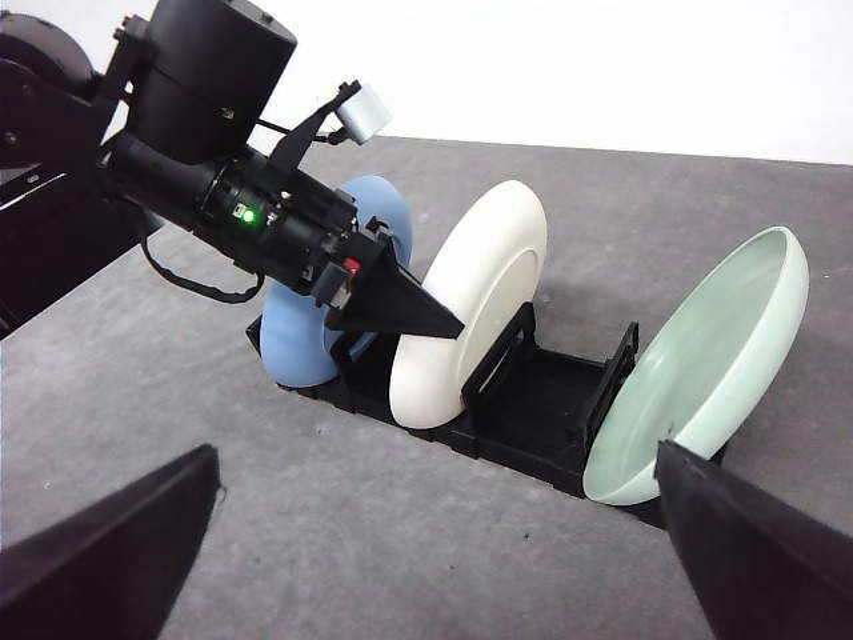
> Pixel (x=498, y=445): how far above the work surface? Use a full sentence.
Pixel (x=498, y=445) is 2.1 centimetres above the work surface.
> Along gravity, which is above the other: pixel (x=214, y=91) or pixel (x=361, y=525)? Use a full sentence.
Of pixel (x=214, y=91) and pixel (x=361, y=525), pixel (x=214, y=91) is higher.
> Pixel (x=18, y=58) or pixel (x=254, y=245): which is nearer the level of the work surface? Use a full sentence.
Of pixel (x=18, y=58) and pixel (x=254, y=245), pixel (x=254, y=245) is lower.
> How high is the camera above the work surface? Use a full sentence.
The camera is 39.1 centimetres above the work surface.
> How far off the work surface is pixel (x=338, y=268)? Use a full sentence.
Measured up from the work surface, pixel (x=338, y=268) is at 20.9 centimetres.
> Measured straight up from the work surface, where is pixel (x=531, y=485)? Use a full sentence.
Pixel (x=531, y=485) is 0.0 centimetres above the work surface.
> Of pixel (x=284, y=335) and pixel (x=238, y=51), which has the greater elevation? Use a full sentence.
Of pixel (x=284, y=335) and pixel (x=238, y=51), pixel (x=238, y=51) is higher.
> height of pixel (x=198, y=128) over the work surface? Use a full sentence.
Relative to the work surface, the height of pixel (x=198, y=128) is 29.8 centimetres.
